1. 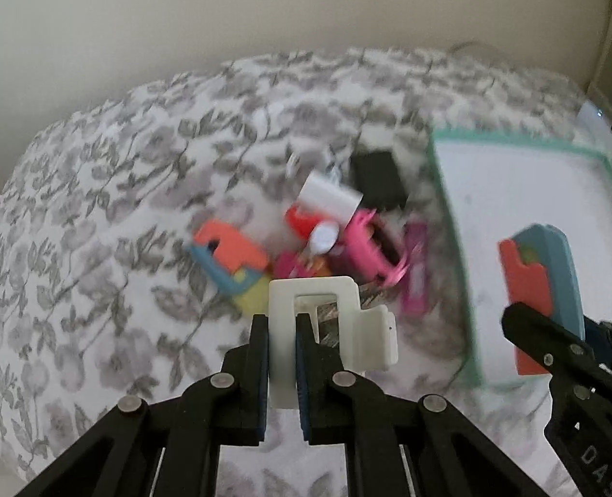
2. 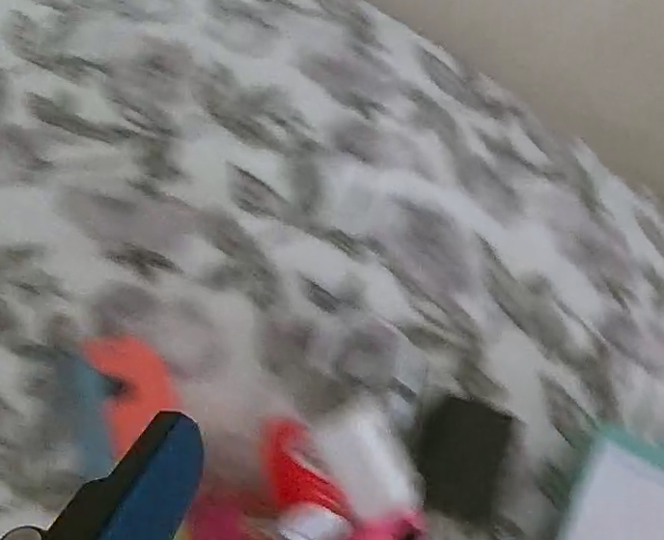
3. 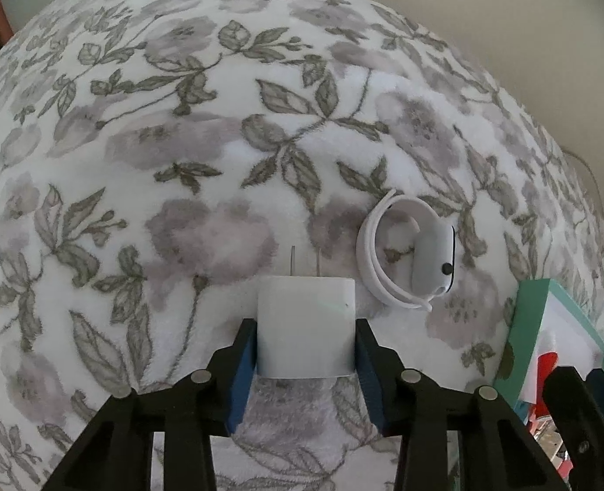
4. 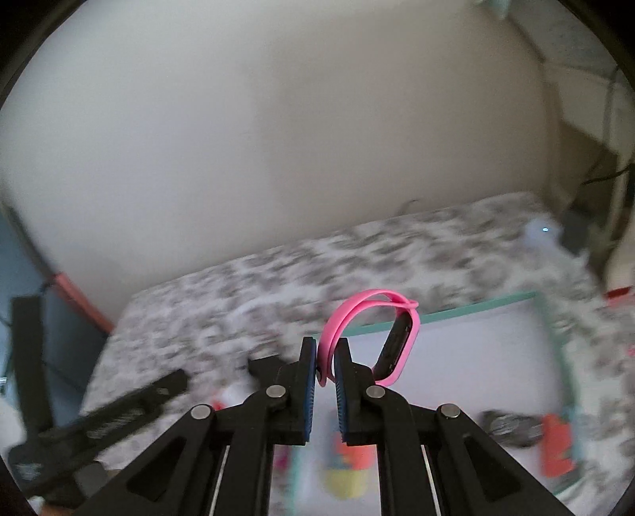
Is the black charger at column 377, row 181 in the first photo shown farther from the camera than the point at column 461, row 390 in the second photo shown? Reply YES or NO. NO.
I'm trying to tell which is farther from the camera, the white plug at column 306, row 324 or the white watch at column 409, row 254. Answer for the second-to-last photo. The white watch.
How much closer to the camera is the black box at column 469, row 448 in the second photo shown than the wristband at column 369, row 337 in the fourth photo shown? 0.040 m.
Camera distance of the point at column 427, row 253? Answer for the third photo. 0.130 m.
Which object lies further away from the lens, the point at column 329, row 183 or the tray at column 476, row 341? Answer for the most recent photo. The point at column 329, row 183.
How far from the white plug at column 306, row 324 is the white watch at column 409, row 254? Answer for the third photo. 0.079 m.
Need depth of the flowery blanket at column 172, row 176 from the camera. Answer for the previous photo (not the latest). 0.133 m.
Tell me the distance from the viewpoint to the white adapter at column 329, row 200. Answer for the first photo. 0.215 m.
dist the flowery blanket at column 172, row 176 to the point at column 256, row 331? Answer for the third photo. 0.094 m.
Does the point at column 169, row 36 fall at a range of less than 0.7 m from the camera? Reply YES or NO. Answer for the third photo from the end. YES.
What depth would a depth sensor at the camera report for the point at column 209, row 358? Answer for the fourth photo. 0.379 m.
